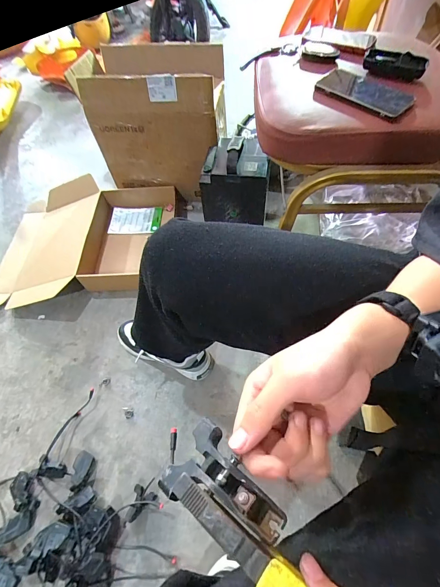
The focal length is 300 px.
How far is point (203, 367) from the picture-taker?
30.00 inches

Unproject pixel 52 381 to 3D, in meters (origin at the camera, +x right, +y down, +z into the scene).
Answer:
(-0.445, 0.233, 0.806)

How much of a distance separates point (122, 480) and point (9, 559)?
0.240 meters

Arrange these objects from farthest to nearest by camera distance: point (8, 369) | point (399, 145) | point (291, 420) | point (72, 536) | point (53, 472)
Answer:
1. point (8, 369)
2. point (53, 472)
3. point (72, 536)
4. point (399, 145)
5. point (291, 420)

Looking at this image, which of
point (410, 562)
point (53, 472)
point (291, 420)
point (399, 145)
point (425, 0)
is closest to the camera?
point (291, 420)

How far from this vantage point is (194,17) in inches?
48.56

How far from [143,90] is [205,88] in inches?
6.28

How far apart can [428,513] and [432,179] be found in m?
0.555

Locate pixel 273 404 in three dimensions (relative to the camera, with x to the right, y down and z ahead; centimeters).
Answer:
(3.4, 7.1, 19.2)

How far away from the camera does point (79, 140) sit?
1366 millimetres

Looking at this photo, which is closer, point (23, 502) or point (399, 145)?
point (399, 145)

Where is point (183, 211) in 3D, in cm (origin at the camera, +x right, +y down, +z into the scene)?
(-13.5, -30.6, 113.6)

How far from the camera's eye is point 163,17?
114.5 centimetres

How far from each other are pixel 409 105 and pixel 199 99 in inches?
19.47

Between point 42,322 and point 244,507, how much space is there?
0.898 m

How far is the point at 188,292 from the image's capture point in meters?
0.340

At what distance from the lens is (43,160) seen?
133.6 cm

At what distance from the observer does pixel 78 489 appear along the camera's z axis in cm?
66.0

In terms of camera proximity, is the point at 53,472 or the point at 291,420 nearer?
the point at 291,420

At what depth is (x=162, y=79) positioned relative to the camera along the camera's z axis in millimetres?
741

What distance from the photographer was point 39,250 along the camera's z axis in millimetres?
1039

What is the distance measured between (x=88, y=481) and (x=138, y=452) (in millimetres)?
121

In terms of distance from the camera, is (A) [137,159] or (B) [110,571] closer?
(B) [110,571]
